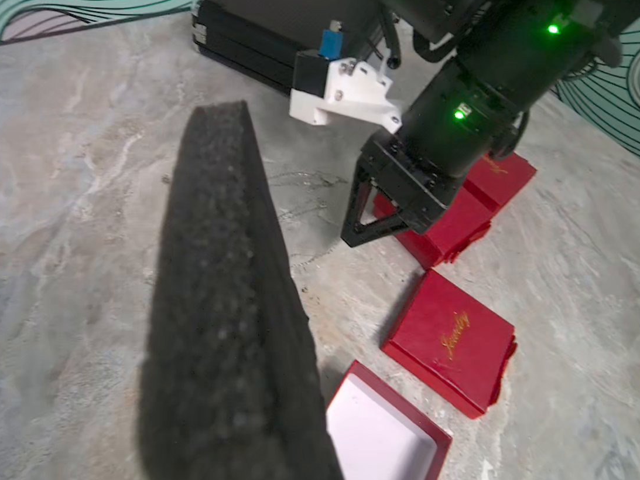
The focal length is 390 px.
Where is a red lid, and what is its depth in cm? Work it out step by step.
Location: (452, 342)
Opposite edges: (427, 384), (483, 305)
Apparent span = √((483 − 427)² + (384 − 305)²) = 97 px
Real span ≈ 8.4 cm
Distance = focal length × real span / apparent span = 390 × 8.4 / 97 = 33.8 cm
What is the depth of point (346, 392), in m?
0.305
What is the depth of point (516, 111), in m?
0.232
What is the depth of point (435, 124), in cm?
25.1
